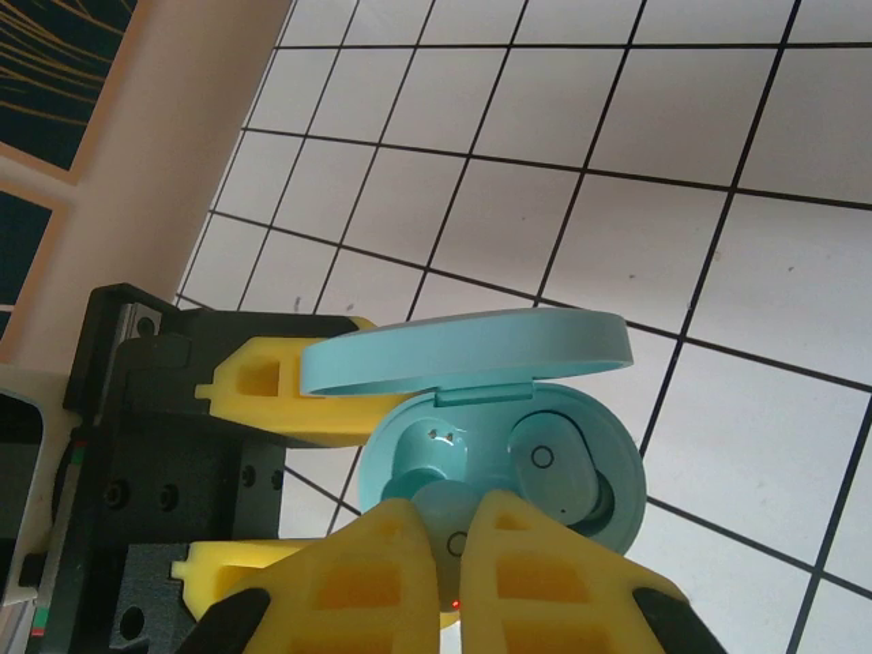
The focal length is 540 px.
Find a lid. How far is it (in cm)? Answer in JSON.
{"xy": [497, 348], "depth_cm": 8.2}
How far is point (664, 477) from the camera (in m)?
0.32
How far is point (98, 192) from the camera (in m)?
0.57
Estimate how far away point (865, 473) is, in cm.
27.7
